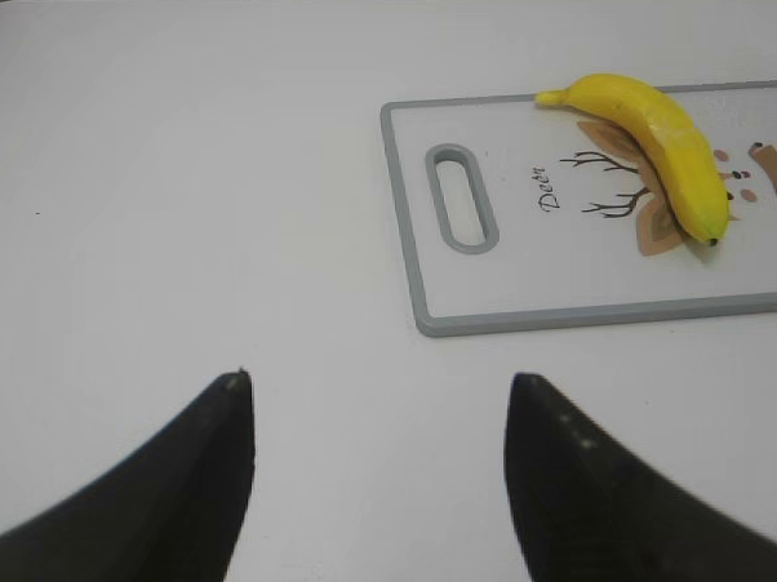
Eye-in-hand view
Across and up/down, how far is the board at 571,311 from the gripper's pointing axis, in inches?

4.9 in to the right / 4.0 in down

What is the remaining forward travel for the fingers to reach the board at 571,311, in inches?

10.4 in

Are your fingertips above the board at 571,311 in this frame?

no

